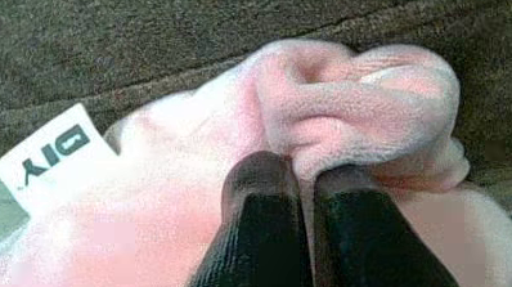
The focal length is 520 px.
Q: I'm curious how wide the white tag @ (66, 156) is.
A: roughly 0.026 m
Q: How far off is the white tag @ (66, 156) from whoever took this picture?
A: roughly 0.124 m
